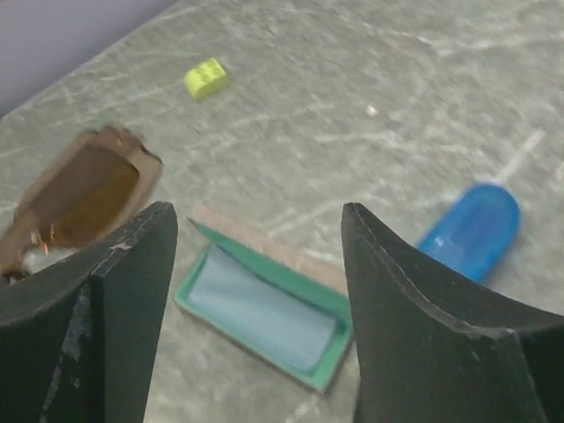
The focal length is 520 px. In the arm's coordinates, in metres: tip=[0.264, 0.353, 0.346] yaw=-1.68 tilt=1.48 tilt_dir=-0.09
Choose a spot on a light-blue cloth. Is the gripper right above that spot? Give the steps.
Light-blue cloth: pixel (252, 309)
Where the gripper would land: (345, 398)
Error right in the picture: about -0.078 m
Error up in the picture: about 0.074 m
Picture right, in the arm's axes = (cos(yaw), sin(yaw)) = (cos(-1.68), sin(-1.68)) = (-0.109, -0.994)
Picture up, in the arm's axes = (-sin(yaw), cos(yaw)) = (0.994, -0.109)
Move = error right * picture right + error up * picture up = -0.078 * (-0.109, -0.994) + 0.074 * (0.994, -0.109) = (0.082, 0.069) m
Target = tip + move = (0.264, 0.353) + (0.082, 0.069) = (0.346, 0.422) m
Length of the move = sqrt(0.082^2 + 0.069^2) = 0.107 m
Lined up (within 0.02 m)? 0.107 >= 0.02, so no
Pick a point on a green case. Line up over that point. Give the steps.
Green case: pixel (259, 264)
Where the gripper would land: (345, 398)
Error right in the picture: about -0.062 m
Error up in the picture: about 0.098 m
Picture right, in the arm's axes = (cos(yaw), sin(yaw)) = (cos(-1.68), sin(-1.68)) = (-0.109, -0.994)
Picture up, in the arm's axes = (-sin(yaw), cos(yaw)) = (0.994, -0.109)
Move = error right * picture right + error up * picture up = -0.062 * (-0.109, -0.994) + 0.098 * (0.994, -0.109) = (0.104, 0.051) m
Target = tip + move = (0.264, 0.353) + (0.104, 0.051) = (0.368, 0.404) m
Length of the move = sqrt(0.104^2 + 0.051^2) = 0.116 m
Lined up to begin with (within 0.02 m)? 0.116 >= 0.02, so no
